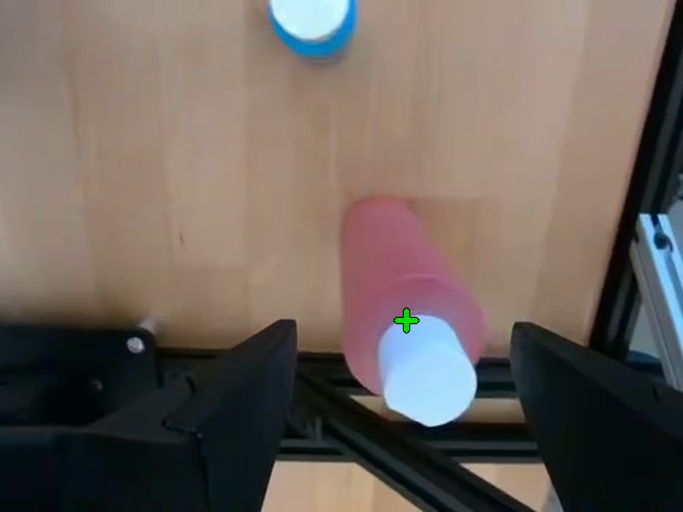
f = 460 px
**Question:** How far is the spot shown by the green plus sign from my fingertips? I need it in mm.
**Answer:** 37 mm

